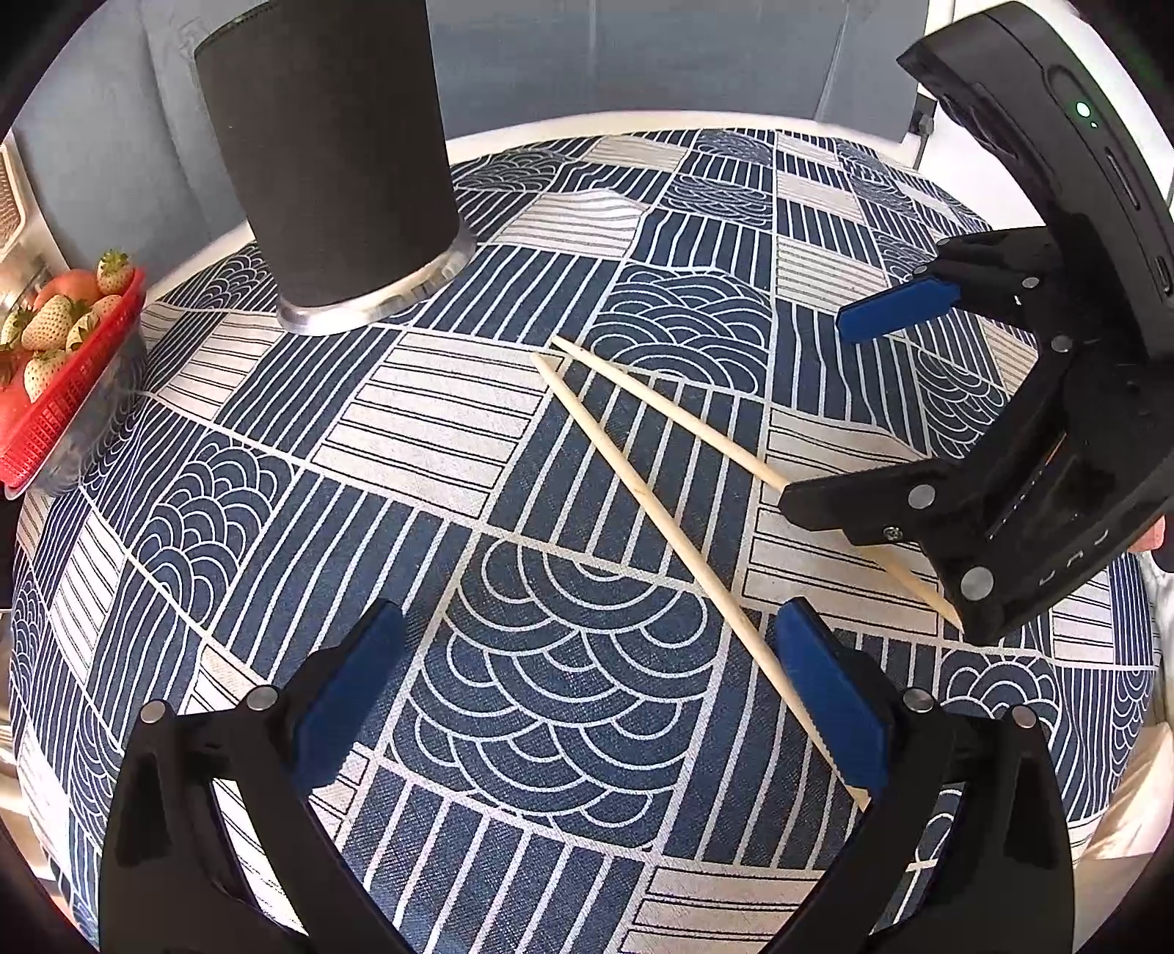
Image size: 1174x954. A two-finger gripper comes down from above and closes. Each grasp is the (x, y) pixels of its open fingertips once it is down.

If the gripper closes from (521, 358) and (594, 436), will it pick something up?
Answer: Yes

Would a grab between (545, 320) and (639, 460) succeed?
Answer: No

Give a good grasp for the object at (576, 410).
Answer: [[511, 349], [612, 446]]

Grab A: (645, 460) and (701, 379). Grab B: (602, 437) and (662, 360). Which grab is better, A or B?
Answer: B

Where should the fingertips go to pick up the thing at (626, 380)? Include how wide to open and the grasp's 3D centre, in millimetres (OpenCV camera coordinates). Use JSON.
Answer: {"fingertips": [[610, 420], [639, 367]], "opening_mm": 27, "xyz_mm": [14, -29, 150]}

